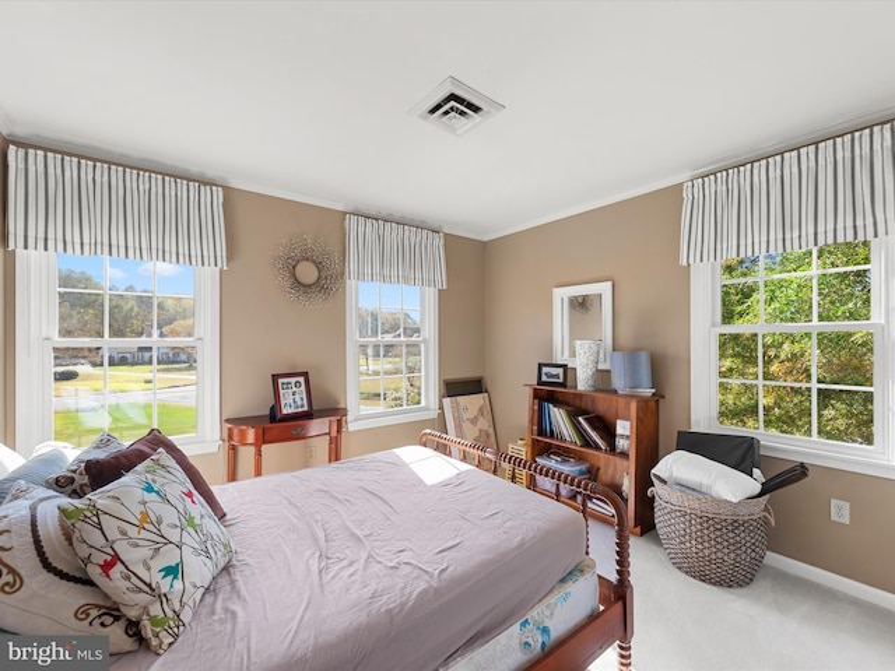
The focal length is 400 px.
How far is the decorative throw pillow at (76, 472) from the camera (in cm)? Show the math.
Opposite edges: (58, 492), (120, 440)
Real size ≈ 25.5 cm
Size in the image = √((120 − 58)² + (492 − 440)²) = 81 px
Depth = focal length × real size ÷ size in the image = 400 × 25.5 ÷ 81 = 125.9 cm
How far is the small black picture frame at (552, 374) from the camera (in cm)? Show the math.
Opposite edges: (536, 375), (568, 375)
Real size ≈ 26.9 cm
Size in the image = 568 − 536 = 32 px
Depth = focal length × real size ÷ size in the image = 400 × 26.9 ÷ 32 = 336.2 cm
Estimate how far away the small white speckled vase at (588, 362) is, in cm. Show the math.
Opposite edges: (588, 339), (588, 390)
Real size ≈ 39.9 cm
Size in the image = 390 − 339 = 51 px
Depth = focal length × real size ÷ size in the image = 400 × 39.9 ÷ 51 = 312.9 cm
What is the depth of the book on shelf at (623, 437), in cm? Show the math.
Opposite edges: (623, 419), (622, 454)
Real size ≈ 25.3 cm
Size in the image = √((623 − 622)² + (454 − 419)²) = 35 px
Depth = focal length × real size ÷ size in the image = 400 × 25.3 ÷ 35 = 289.1 cm
